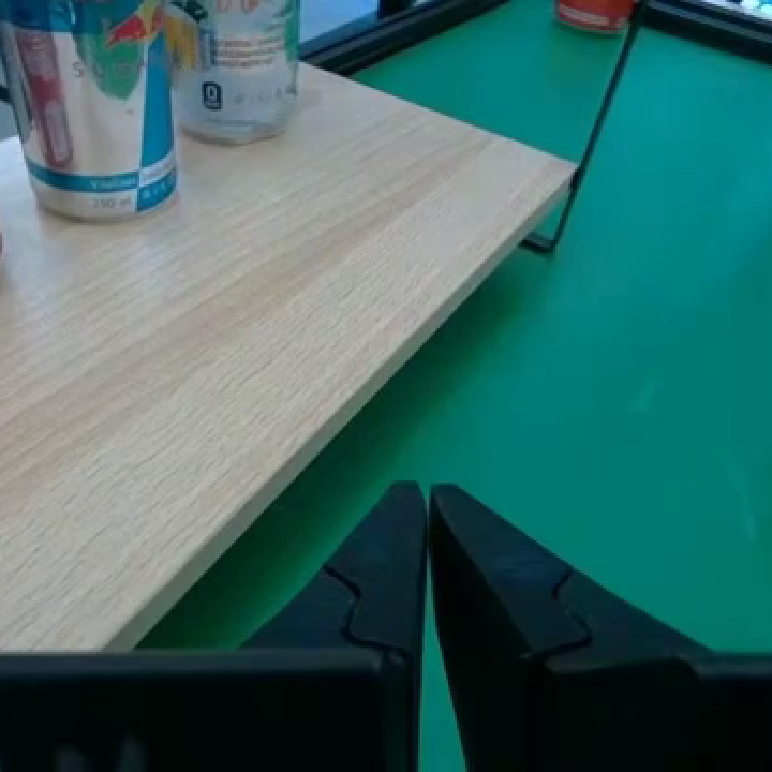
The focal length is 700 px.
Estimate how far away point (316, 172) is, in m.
0.303
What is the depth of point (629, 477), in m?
0.265
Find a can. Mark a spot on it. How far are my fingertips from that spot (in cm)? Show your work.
Where the fingertips would meet: pixel (424, 514), depth: about 11.0 cm
Can: pixel (84, 50), depth: about 21.2 cm
Ahead = object depth - fingertip depth = 21.2 - 11.0 = 10.2 cm
Right of the fingertips: about -9.5 cm
Down from the fingertips: about -12.5 cm
Distance = sqrt(ahead^2 + right^2 + down^2) = sqrt(10.2^2 + (-9.5)^2 + (-12.5)^2) = 18.7 cm
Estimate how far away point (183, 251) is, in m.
0.248
